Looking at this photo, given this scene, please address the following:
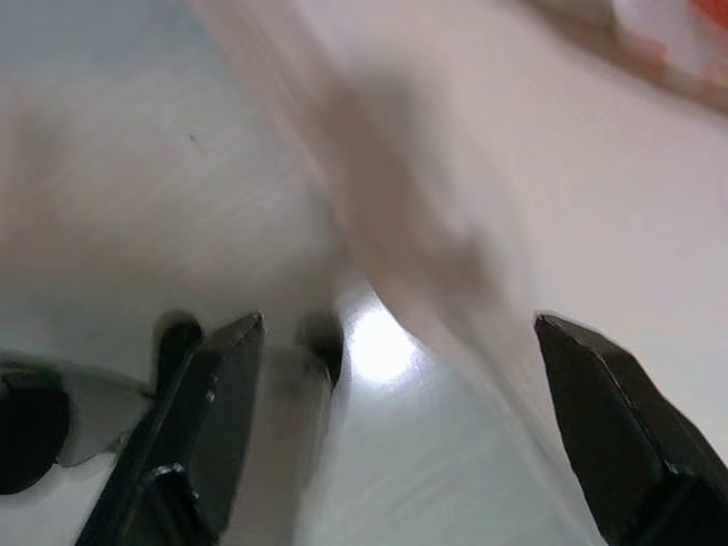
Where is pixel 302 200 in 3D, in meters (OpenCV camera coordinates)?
(-0.087, -0.093, 0.636)

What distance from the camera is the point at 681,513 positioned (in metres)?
0.066

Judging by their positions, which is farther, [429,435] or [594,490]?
[429,435]

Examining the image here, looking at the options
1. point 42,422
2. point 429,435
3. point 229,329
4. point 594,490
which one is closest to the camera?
point 594,490

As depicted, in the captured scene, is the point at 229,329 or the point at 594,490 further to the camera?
the point at 229,329

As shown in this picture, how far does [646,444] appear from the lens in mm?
69

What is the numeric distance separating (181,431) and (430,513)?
0.657 meters

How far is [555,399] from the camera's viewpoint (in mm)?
101

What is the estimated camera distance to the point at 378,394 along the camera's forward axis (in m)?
0.630

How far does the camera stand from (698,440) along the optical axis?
69mm

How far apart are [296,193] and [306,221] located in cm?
4.0

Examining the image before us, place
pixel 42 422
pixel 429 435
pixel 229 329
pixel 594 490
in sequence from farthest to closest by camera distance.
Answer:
pixel 429 435 → pixel 42 422 → pixel 229 329 → pixel 594 490

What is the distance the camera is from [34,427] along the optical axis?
32.5 centimetres

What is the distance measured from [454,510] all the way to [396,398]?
0.176 metres

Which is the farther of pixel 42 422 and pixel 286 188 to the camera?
pixel 286 188

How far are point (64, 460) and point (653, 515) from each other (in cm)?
41.9

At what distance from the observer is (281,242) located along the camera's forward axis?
0.635 metres

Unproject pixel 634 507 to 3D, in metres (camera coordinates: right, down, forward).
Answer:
(0.042, 0.037, 0.072)

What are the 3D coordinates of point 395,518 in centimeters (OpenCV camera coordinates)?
(4.1, 34.4, 63.4)

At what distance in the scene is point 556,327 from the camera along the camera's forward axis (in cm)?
10.1

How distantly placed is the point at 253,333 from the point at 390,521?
0.628 metres

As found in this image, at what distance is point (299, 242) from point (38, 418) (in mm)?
367

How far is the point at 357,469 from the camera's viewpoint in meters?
0.629
